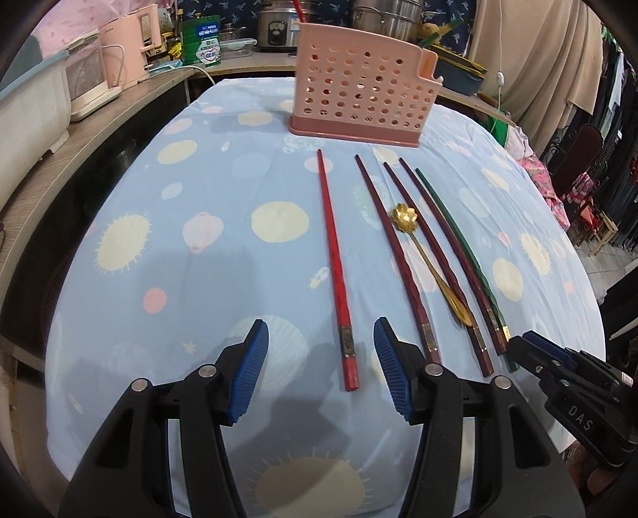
Looking through the camera, the blue tablecloth at (167, 247) is about 17 centimetres away.
Measured from the camera, the surface at (299, 364) is 13 centimetres away.
From where the picture was taken, the surface at (190, 67) is about 42 centimetres away.
